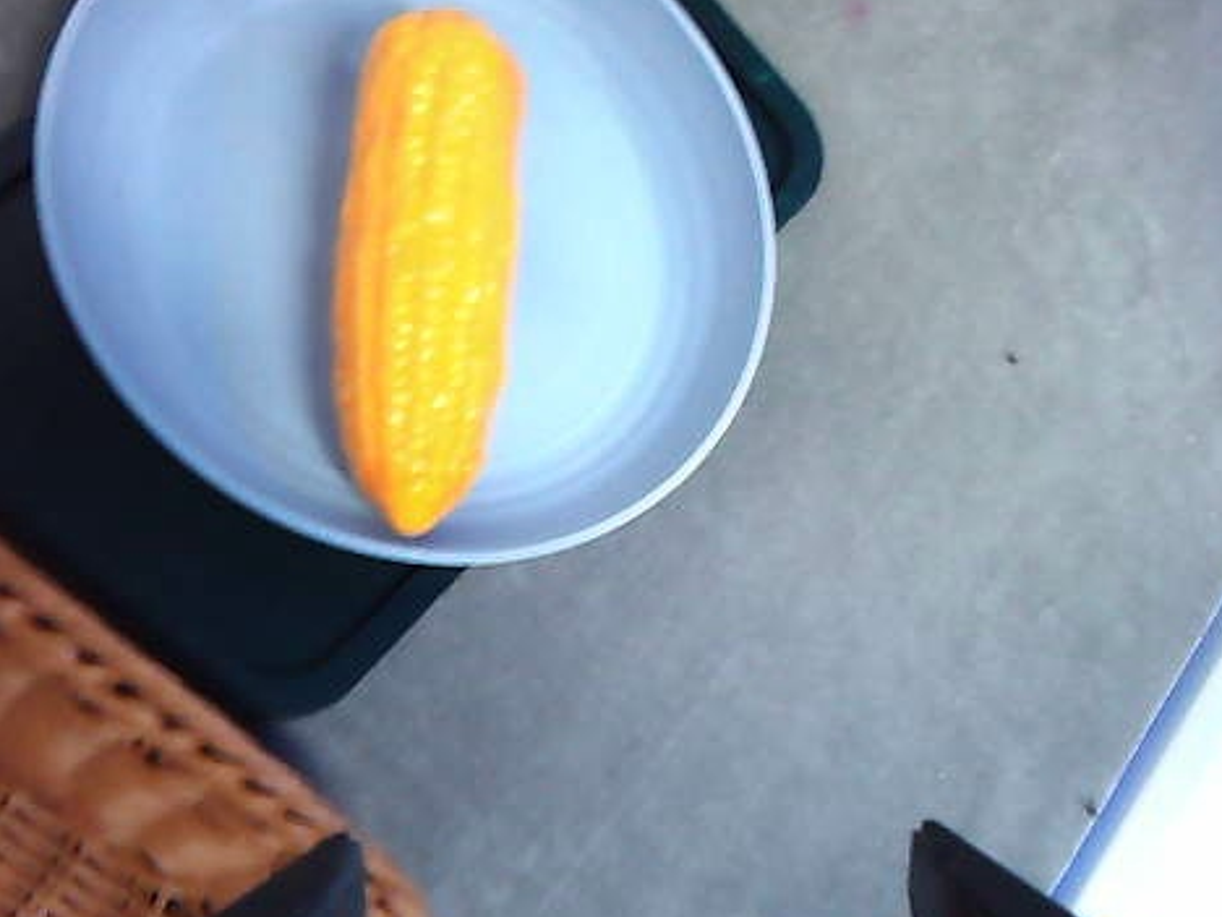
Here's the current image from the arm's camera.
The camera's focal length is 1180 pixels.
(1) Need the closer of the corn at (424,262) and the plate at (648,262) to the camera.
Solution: The corn.
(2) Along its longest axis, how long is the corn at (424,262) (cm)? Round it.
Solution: Roughly 14 cm.
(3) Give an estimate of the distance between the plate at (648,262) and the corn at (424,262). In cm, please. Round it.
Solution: Roughly 9 cm.
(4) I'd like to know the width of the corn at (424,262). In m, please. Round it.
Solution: Roughly 0.05 m.
